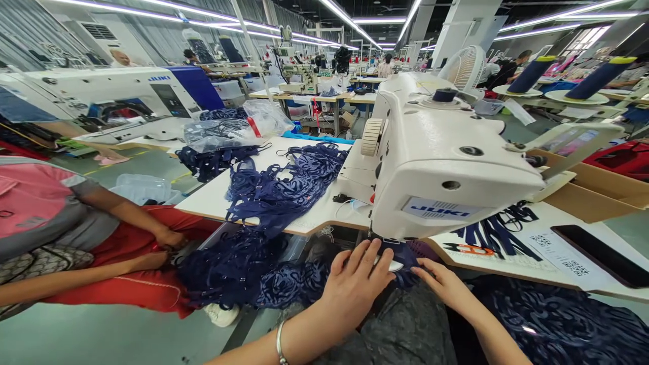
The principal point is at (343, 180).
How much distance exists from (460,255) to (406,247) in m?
0.211

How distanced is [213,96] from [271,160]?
87.7 centimetres

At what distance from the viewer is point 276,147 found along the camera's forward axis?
750 millimetres

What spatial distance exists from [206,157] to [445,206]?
0.857 metres

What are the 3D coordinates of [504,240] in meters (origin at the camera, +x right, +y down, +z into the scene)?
(0.411, 0.202, 0.409)

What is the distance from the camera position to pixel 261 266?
59.5 cm

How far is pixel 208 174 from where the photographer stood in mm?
684

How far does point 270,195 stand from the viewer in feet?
1.432

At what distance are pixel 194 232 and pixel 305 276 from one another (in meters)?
0.861

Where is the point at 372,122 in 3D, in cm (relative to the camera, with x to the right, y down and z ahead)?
(3.8, -10.3, 21.2)

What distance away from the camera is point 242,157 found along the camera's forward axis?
2.168ft

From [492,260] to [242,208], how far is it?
25.90 inches

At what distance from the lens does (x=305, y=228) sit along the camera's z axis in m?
0.432

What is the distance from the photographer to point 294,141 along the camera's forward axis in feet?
2.574

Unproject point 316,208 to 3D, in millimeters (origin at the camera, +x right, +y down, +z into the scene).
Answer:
(-82, 109, 485)

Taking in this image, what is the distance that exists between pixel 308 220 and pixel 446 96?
0.440 m

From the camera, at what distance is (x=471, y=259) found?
1.234ft

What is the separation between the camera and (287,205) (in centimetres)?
43.0
